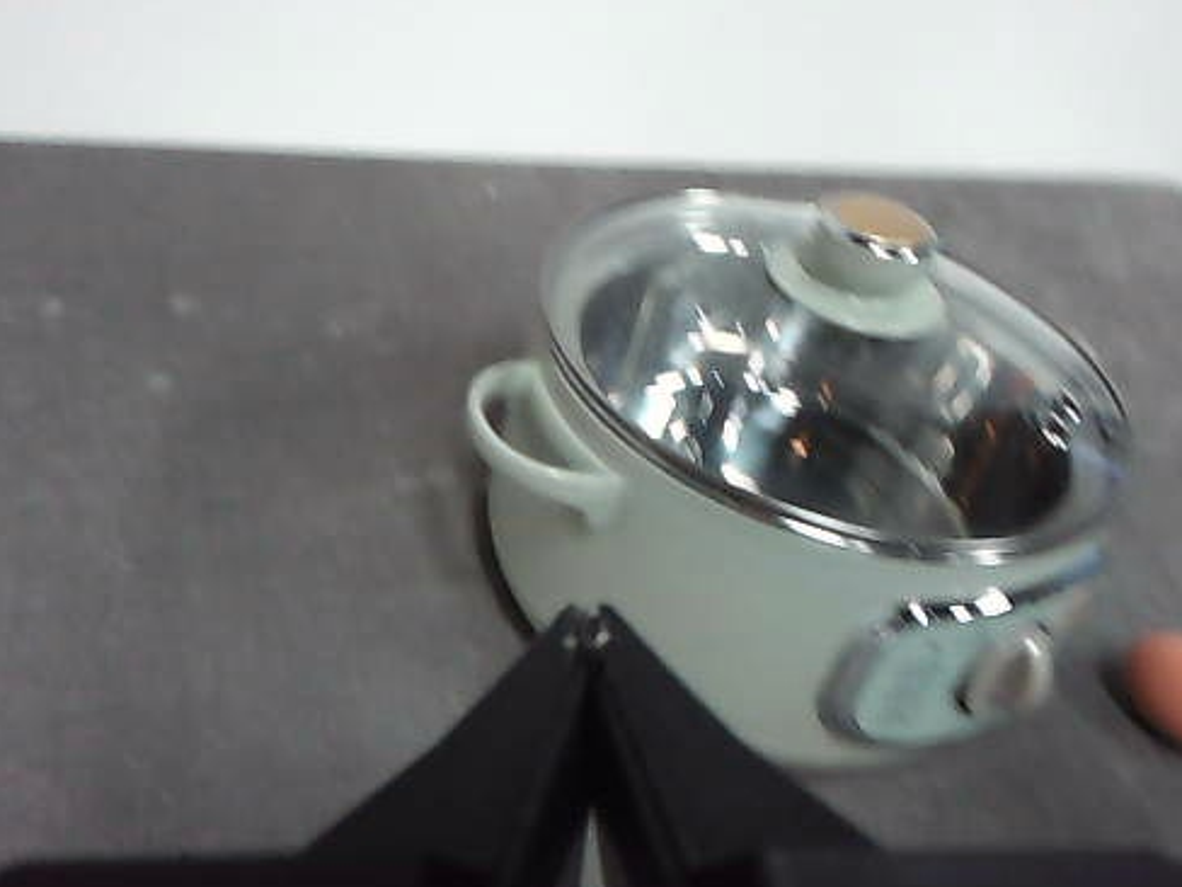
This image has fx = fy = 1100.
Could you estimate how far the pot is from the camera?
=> Roughly 0.346 meters
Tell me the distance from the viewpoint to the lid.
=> Roughly 0.513 meters
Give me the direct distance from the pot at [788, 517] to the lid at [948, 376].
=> Roughly 0.204 meters
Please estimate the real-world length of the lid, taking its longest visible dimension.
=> Roughly 0.235 meters
